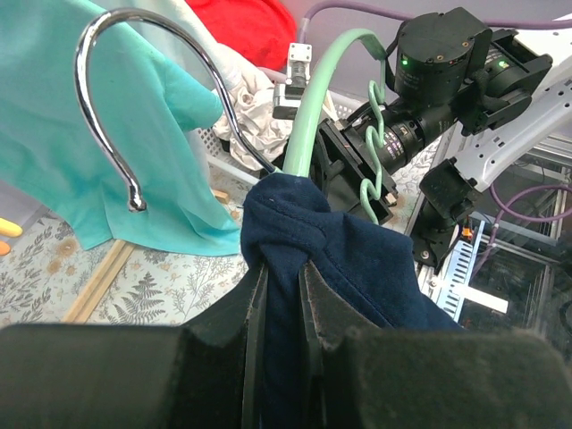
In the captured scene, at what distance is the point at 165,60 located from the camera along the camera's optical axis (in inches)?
13.76

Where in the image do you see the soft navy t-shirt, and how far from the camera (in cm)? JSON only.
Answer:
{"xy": [357, 269], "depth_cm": 14.8}

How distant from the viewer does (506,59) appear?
32.8cm

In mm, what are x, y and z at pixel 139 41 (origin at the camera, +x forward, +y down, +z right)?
(323, -167, -140)

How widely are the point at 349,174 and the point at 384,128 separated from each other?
61mm

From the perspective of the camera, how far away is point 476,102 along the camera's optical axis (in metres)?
0.322

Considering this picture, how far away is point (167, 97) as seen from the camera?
377 millimetres

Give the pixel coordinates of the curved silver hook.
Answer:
[88,88]

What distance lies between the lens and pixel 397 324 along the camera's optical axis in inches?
5.81

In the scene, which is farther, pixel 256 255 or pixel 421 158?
pixel 421 158

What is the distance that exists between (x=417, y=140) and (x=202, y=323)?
0.301 meters

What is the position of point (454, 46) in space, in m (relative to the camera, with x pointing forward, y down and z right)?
(0.263, -0.133, 0.127)

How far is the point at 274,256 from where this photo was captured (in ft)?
0.412

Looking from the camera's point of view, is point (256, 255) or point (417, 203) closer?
point (256, 255)

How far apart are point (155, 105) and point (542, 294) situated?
682 mm

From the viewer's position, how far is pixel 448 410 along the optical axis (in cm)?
3.0

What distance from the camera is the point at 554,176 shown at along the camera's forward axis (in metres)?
0.751

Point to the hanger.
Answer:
[306, 117]

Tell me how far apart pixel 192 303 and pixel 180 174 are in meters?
0.253

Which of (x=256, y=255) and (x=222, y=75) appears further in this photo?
(x=222, y=75)
